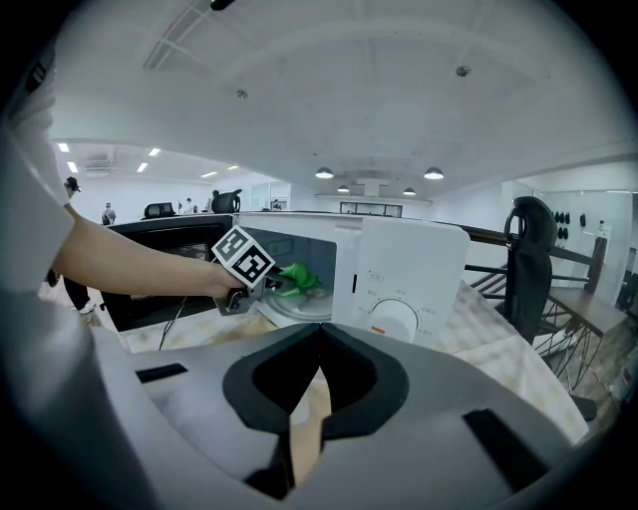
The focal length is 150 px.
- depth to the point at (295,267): 38.3 centimetres
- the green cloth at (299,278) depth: 38.4 centimetres
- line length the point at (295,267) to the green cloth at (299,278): 3.0 centimetres
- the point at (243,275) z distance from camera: 23.1 centimetres
